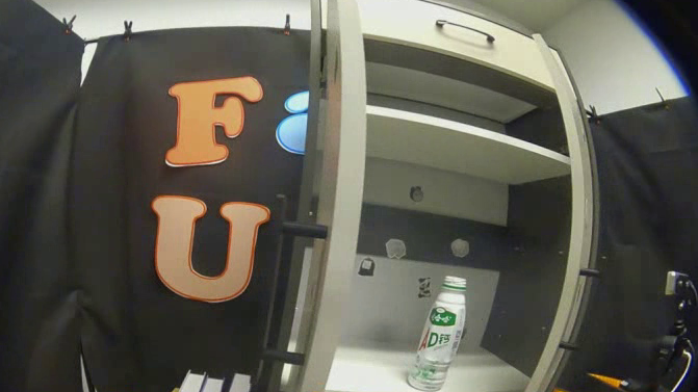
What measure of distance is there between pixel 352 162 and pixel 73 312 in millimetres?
904

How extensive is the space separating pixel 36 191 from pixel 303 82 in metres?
0.836

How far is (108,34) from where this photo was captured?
87.1 centimetres

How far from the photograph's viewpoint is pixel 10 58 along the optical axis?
17.87 inches

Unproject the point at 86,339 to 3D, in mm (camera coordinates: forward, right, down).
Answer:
(630, -708, 454)

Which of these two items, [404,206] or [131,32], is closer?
[404,206]

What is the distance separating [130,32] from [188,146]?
0.601 m

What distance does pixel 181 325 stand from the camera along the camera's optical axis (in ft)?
2.505

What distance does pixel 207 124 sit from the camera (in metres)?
0.871

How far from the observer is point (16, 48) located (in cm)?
46.7

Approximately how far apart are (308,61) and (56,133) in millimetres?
799

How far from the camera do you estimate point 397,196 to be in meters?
0.763

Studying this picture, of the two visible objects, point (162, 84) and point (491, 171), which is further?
point (162, 84)

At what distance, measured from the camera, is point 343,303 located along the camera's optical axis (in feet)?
0.573

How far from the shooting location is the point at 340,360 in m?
0.533

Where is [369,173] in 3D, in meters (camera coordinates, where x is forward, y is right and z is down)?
(0.760, 0.049, -0.059)

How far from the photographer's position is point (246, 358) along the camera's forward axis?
787 millimetres

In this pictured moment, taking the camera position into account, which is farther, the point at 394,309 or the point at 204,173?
the point at 204,173

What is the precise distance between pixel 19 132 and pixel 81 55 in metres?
0.454

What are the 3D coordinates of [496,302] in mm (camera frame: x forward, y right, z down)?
(739, 390, 263)

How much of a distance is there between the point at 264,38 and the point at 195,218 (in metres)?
0.712
